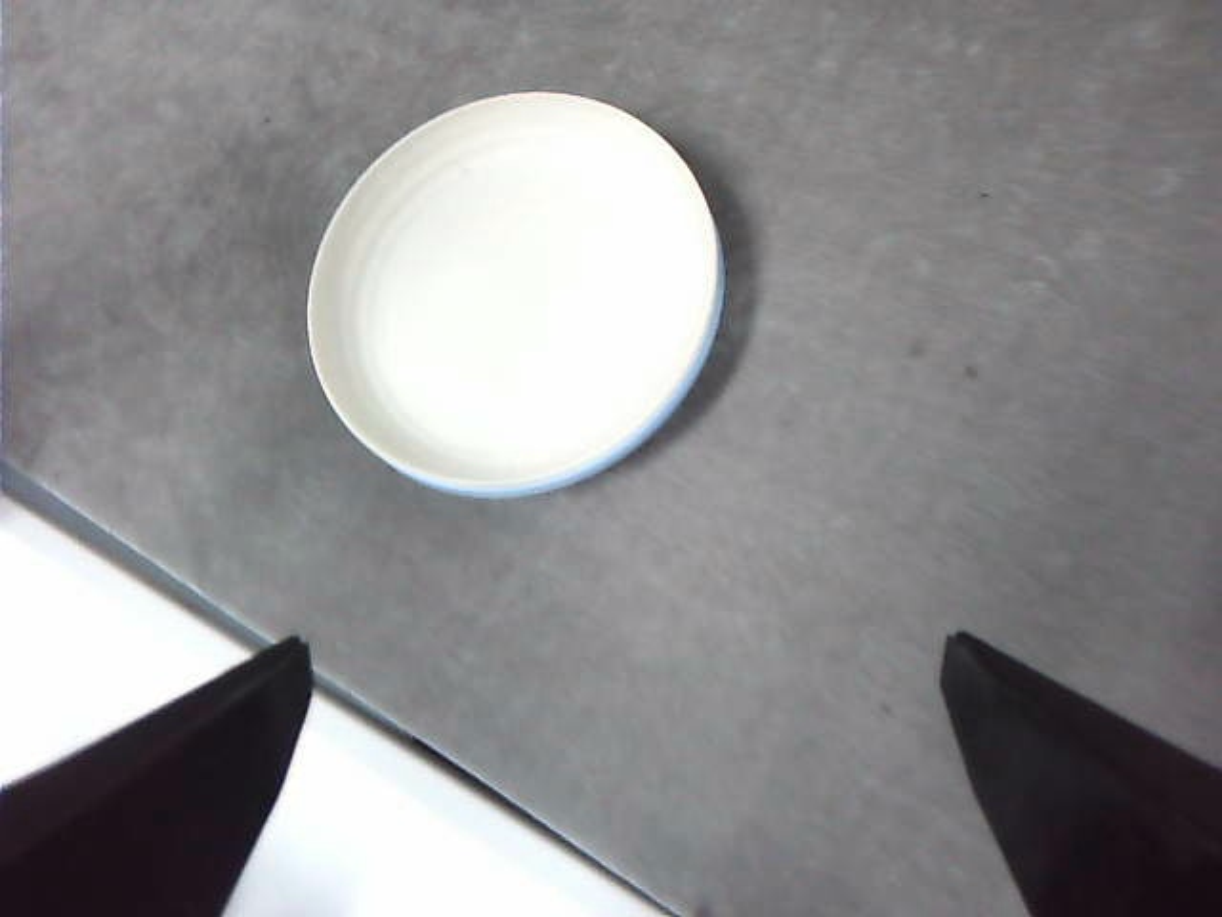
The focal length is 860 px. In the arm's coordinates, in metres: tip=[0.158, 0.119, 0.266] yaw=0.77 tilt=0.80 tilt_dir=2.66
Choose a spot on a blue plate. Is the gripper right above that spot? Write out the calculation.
Blue plate: at (684, 381)
Spot straight below the gripper: (813, 753)
Offset right in the image ~ -0.041 m
Offset up in the image ~ 0.153 m
Image right, in the arm's axes = (cos(yaw), sin(yaw)) = (cos(0.77), sin(0.77)) = (0.718, 0.696)
Image up, in the arm's axes = (-sin(yaw), cos(yaw)) = (-0.696, 0.718)
Move = offset right * image right + offset up * image up = -0.041 * (0.718, 0.696) + 0.153 * (-0.696, 0.718) = (-0.136, 0.081) m
Goal = tip + move = (0.158, 0.119) + (-0.136, 0.081) = (0.022, 0.200) m
Length of the move = sqrt((-0.136)**2 + 0.081**2) = 0.158 m
Lined up (within 0.02 m)? 0.158 >= 0.02, so no
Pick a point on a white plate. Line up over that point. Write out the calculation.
White plate: at (510, 283)
Spot straight below the gripper: (813, 753)
Offset right in the image ~ -0.131 m
Offset up in the image ~ 0.221 m
Image right, in the arm's axes = (cos(yaw), sin(yaw)) = (cos(0.77), sin(0.77)) = (0.718, 0.696)
Image up, in the arm's axes = (-sin(yaw), cos(yaw)) = (-0.696, 0.718)
Move = offset right * image right + offset up * image up = -0.131 * (0.718, 0.696) + 0.221 * (-0.696, 0.718) = (-0.248, 0.068) m
Goal = tip + move = (0.158, 0.119) + (-0.248, 0.068) = (-0.090, 0.187) m
Length of the move = sqrt((-0.248)**2 + 0.068**2) = 0.257 m
Already lined up (within 0.02 m)? 0.257 >= 0.02, so no
